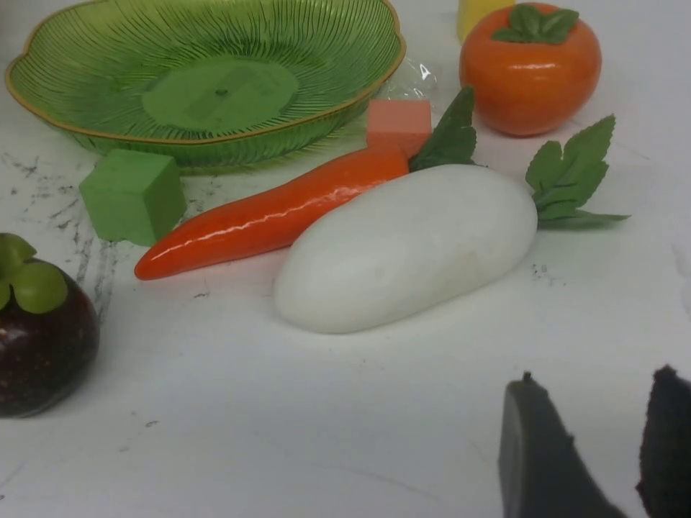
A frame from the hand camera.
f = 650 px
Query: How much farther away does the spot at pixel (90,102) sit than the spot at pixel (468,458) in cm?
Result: about 20.2 cm
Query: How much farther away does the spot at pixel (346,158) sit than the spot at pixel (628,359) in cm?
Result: about 6.2 cm
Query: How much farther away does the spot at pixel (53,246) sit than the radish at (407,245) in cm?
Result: about 6.9 cm
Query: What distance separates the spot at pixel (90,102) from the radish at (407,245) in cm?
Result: about 28.0 cm
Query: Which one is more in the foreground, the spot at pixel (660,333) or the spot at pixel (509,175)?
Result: the spot at pixel (660,333)
